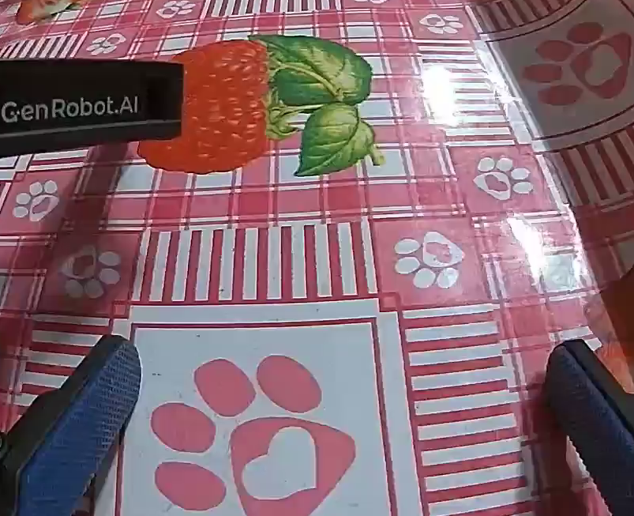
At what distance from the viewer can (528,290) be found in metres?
0.125

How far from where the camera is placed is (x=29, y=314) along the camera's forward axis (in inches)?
4.95

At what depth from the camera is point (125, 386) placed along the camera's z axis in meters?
0.108

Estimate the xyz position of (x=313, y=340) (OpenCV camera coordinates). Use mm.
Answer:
(-1, 21, 121)

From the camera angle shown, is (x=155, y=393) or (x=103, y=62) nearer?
(x=103, y=62)

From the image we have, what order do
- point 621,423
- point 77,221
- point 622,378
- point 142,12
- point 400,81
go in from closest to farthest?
point 621,423 → point 622,378 → point 77,221 → point 400,81 → point 142,12

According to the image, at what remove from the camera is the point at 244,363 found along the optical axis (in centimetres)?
11.9

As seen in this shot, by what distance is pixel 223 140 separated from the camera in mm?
161

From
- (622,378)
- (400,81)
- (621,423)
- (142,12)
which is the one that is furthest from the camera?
(142,12)

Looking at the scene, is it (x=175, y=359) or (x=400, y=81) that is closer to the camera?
(x=175, y=359)

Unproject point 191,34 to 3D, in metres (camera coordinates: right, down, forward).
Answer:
(-0.058, -0.099, 0.197)

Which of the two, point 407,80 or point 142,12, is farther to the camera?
point 142,12

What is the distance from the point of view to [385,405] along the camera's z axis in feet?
0.365

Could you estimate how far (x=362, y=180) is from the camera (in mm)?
148

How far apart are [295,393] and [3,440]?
67 millimetres

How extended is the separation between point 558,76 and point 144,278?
164 mm

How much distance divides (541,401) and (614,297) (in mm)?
39

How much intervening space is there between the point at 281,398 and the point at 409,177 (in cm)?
7.8

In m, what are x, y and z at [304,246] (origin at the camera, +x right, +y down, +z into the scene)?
(-0.004, -0.003, 0.137)

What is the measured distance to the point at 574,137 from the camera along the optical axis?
0.486 ft

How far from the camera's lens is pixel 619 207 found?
0.129m

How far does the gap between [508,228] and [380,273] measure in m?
0.041

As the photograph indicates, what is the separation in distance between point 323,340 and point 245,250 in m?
0.035
